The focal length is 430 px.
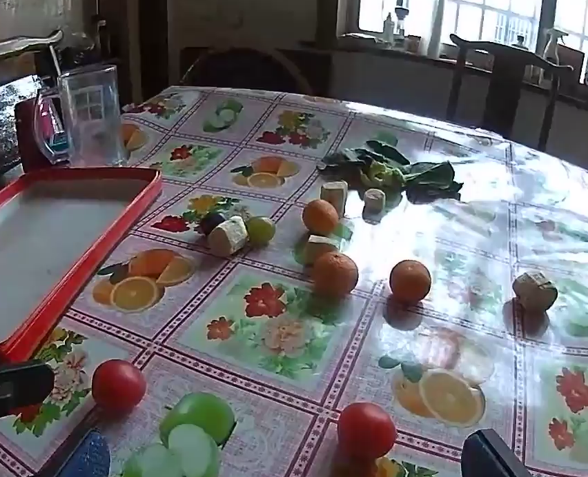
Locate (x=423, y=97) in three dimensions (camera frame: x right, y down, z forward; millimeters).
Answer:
(513, -579, 1590)

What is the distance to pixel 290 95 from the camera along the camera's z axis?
68.8cm

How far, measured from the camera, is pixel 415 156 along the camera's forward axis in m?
0.57

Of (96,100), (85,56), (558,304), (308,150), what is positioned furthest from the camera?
(85,56)

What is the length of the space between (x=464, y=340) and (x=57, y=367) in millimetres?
294

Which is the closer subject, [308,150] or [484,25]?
[308,150]

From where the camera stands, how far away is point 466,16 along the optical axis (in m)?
1.55

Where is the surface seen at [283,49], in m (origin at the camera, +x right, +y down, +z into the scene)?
(-0.040, -0.863, 1.799)

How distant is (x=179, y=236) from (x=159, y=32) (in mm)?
1790

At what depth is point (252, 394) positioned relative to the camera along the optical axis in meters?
0.24

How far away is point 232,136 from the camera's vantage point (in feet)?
2.02

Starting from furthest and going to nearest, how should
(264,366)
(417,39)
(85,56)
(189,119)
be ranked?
(417,39), (85,56), (189,119), (264,366)

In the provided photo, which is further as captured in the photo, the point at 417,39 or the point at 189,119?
the point at 417,39

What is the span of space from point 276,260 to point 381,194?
15.6 cm

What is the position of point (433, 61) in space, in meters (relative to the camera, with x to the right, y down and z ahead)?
(0.546, -0.717, 1.521)

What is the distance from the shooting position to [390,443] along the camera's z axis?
196mm

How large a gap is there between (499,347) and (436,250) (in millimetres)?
134

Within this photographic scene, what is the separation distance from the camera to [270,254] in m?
0.38

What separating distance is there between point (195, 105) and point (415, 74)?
1.20m

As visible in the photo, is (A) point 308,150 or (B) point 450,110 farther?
(B) point 450,110

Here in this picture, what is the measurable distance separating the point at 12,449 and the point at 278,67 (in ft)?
6.16

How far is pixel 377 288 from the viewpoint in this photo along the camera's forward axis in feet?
1.13

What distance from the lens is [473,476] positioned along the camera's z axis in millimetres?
87
